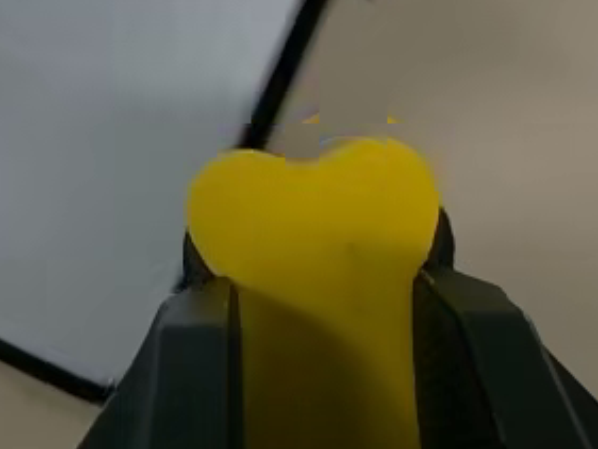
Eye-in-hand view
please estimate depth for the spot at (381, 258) approx. 9.8 cm
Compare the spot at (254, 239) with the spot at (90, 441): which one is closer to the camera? the spot at (90, 441)
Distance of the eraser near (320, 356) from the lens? approx. 9.5 cm
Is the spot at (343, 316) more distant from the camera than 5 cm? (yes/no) yes
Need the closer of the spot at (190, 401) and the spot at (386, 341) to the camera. the spot at (190, 401)
